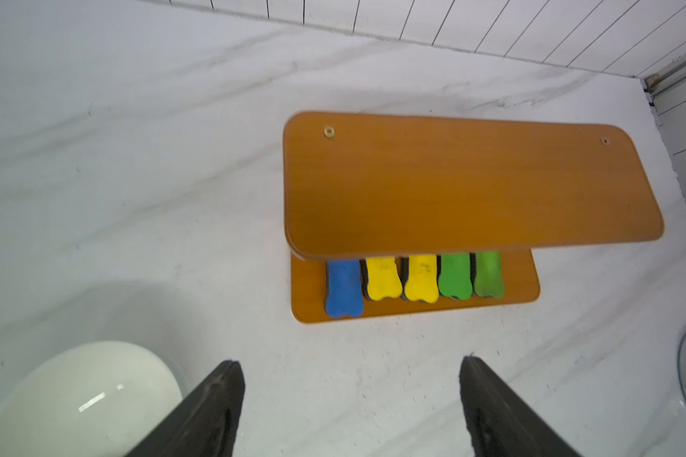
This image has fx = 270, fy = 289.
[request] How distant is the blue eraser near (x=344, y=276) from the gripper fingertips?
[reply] Estimated at 0.175 m.
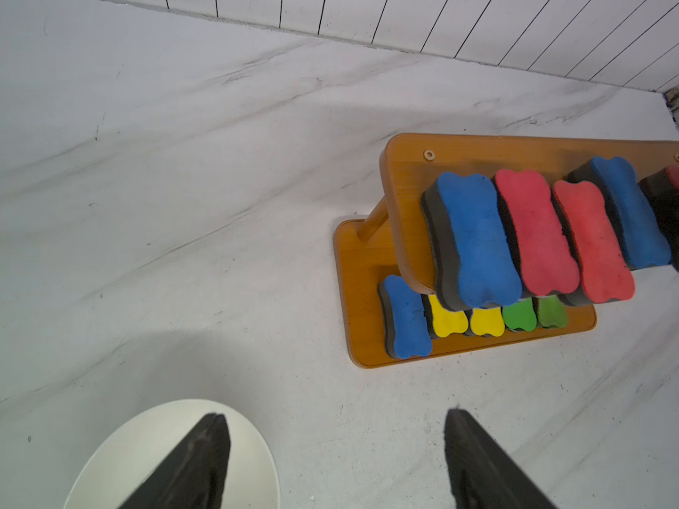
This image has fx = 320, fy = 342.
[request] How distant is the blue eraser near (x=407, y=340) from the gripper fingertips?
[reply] Estimated at 0.197 m.
